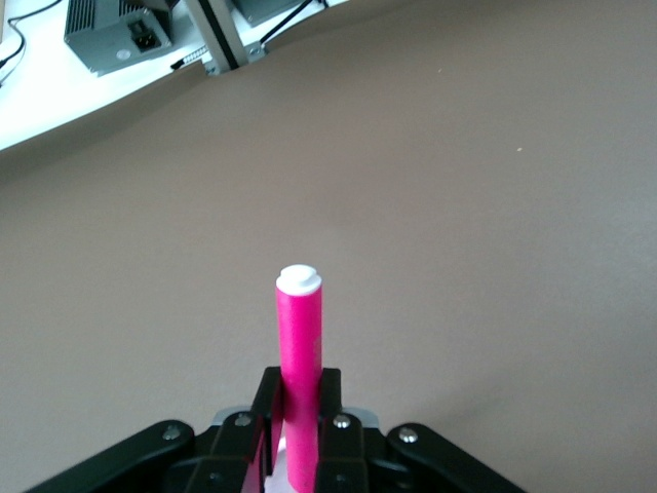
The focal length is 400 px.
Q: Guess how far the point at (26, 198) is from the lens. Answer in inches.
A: The point at (26, 198) sits about 18.4in away.
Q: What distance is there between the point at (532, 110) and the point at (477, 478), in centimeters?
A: Straight line: 38.0cm.
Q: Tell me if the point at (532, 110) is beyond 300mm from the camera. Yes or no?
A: yes
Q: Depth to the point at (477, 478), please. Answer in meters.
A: It's about 0.093m away.
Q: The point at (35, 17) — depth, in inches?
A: It's 26.6in away.
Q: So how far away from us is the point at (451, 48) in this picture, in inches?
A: Around 17.4in.
